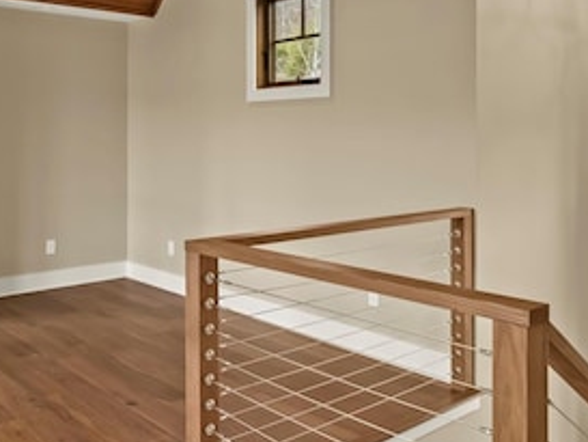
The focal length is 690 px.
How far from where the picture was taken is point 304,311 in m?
4.74

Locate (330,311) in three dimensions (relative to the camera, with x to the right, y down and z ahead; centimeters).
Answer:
(24, 57, 450)

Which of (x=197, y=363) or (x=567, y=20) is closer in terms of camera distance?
(x=197, y=363)

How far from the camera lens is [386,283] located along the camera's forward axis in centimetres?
192

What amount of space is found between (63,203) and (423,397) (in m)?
3.70

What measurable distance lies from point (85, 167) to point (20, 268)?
1.01 metres

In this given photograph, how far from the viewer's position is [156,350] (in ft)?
14.5

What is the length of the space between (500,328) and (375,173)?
2.66 m

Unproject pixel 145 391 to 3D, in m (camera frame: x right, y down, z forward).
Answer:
(-0.79, 0.89, 3.74)

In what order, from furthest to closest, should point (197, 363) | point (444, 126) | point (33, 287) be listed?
1. point (33, 287)
2. point (444, 126)
3. point (197, 363)

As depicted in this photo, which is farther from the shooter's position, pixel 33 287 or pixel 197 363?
pixel 33 287

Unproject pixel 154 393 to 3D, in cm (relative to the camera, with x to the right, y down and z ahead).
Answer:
(-73, 89, 371)

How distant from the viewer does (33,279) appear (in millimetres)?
5937

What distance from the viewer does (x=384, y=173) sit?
164 inches

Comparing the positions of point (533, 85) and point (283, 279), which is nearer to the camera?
point (533, 85)

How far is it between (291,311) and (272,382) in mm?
1219

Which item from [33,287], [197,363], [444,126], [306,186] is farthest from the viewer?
[33,287]

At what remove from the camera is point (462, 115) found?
3753mm

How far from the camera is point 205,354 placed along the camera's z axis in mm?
2522

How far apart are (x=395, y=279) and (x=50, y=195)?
468cm

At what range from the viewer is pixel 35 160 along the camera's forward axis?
584 cm

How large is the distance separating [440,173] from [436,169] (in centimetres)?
4

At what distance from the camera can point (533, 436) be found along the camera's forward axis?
159 centimetres
